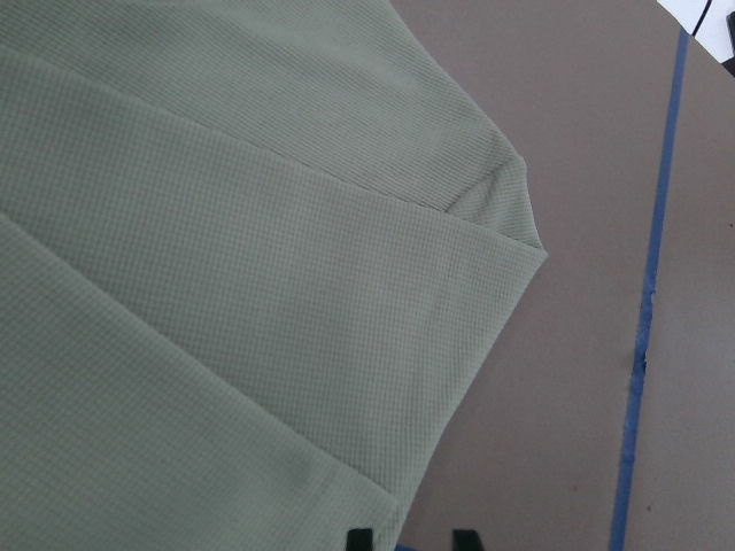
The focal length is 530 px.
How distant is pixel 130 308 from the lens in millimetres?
177

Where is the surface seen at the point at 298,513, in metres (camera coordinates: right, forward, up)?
(-0.025, 0.186, -0.084)

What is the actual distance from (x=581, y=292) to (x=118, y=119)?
0.774 ft

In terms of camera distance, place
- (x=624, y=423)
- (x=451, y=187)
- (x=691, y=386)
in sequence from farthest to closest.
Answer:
(x=691, y=386), (x=624, y=423), (x=451, y=187)

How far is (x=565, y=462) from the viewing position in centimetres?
25.7

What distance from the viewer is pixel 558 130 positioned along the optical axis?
0.307m

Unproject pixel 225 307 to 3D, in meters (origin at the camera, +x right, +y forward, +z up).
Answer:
(-0.052, 0.192, -0.012)

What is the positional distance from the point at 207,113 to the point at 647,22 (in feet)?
1.102

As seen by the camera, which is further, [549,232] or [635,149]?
[635,149]

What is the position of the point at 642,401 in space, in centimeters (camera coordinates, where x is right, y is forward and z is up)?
(15.1, 29.3, -7.0)

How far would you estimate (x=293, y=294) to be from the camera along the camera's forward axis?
206 millimetres

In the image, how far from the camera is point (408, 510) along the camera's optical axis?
0.201 m

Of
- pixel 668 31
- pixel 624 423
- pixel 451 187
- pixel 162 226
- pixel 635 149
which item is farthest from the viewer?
pixel 668 31

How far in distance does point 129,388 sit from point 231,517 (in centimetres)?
5.4

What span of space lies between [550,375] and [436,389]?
7.4cm

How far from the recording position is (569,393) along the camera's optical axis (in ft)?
0.878

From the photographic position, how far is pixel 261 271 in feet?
0.661

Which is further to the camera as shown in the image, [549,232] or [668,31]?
[668,31]

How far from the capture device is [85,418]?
16.3 cm

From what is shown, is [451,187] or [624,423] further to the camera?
[624,423]

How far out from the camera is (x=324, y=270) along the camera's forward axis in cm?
21.4

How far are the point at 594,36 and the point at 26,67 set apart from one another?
321 millimetres

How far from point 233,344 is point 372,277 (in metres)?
0.065
